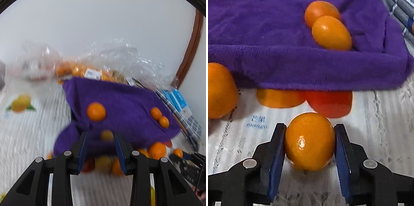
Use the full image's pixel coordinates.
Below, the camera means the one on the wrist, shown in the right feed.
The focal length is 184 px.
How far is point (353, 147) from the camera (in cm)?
9.2
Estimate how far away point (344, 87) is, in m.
0.152
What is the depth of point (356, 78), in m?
0.146
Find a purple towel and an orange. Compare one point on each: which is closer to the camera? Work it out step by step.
Purple towel: at (262, 28), depth ≈ 21.2 cm
Orange: at (310, 142), depth ≈ 9.3 cm
Compare the depths: 9.3 < 21.2
Closer to the camera: orange
